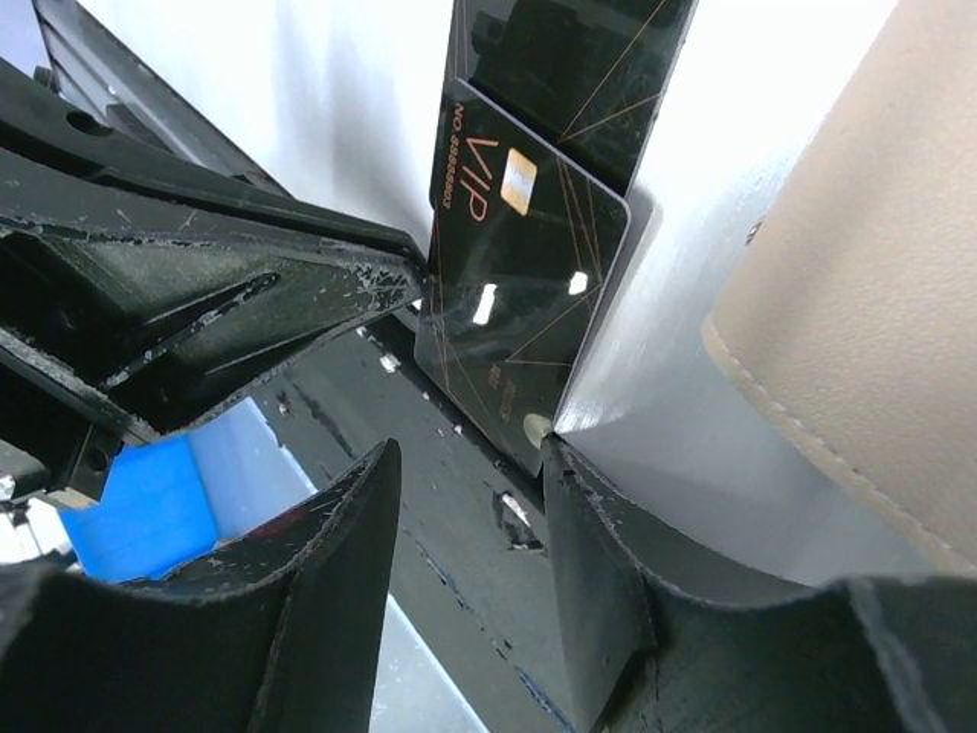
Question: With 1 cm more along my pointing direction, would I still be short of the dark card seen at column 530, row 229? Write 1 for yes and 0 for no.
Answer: 1

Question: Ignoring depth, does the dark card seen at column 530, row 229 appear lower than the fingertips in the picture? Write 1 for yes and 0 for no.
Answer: 0

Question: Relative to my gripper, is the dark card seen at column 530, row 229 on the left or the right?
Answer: Right

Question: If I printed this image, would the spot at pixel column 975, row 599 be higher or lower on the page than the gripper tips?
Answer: Lower

